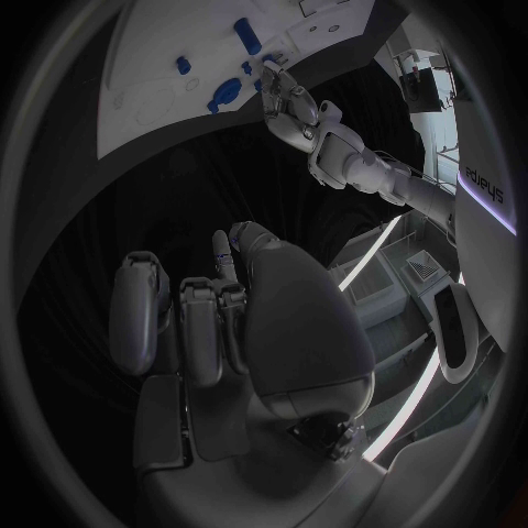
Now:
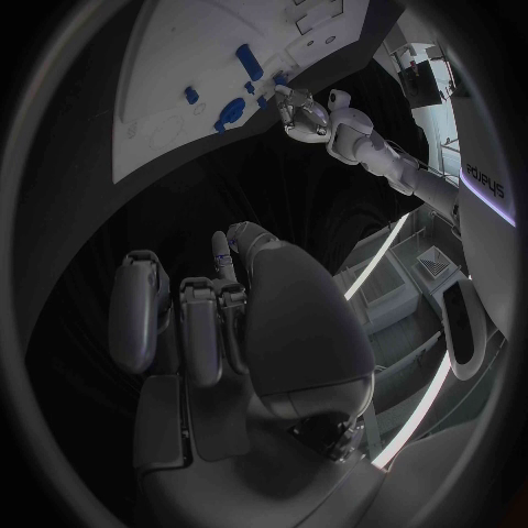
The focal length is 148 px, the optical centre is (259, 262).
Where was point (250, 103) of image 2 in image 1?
[246, 86]
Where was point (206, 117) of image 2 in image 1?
[199, 94]
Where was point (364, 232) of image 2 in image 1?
[356, 231]
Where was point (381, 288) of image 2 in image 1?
[369, 287]
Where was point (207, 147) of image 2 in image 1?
[199, 130]
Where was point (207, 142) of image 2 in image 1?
[200, 124]
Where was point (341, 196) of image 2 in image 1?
[334, 192]
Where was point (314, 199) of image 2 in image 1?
[307, 193]
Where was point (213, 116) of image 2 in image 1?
[207, 94]
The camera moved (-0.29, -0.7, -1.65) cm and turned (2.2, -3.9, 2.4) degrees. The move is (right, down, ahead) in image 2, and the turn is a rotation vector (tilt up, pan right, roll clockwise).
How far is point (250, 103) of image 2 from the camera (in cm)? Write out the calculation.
Same point in image 1: (246, 86)
Lens distortion: too large to triangulate
Estimated depth ~ 28.7 cm
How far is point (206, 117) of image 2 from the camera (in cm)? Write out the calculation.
Same point in image 1: (199, 94)
Lens distortion: too large to triangulate
Estimated depth ~ 22.0 cm
